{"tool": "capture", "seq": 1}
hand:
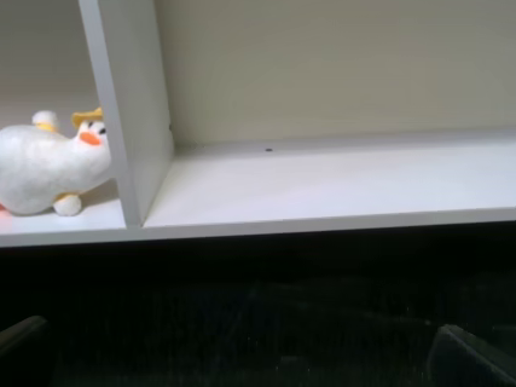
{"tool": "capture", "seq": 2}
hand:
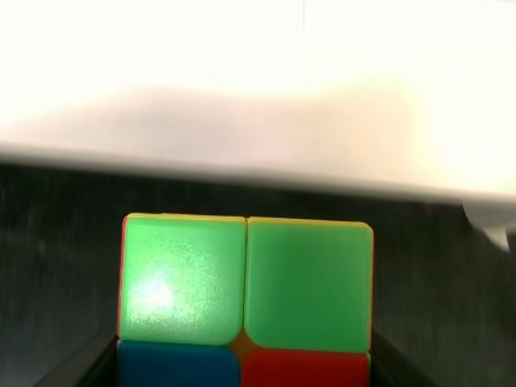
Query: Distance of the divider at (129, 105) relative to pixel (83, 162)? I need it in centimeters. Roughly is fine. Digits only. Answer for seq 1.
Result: 6
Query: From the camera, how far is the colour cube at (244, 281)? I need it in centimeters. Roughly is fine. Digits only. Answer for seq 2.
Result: 8
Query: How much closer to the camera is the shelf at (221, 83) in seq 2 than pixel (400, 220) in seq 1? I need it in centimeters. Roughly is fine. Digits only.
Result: 11
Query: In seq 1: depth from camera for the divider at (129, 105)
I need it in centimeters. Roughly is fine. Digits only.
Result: 30
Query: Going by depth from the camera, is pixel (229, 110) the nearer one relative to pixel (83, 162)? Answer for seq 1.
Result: no
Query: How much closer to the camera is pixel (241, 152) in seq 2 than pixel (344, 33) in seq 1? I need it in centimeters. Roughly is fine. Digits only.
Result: 24
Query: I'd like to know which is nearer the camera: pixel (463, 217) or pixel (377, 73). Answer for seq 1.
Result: pixel (463, 217)
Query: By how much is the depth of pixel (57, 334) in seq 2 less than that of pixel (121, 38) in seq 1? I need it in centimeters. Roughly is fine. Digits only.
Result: 7
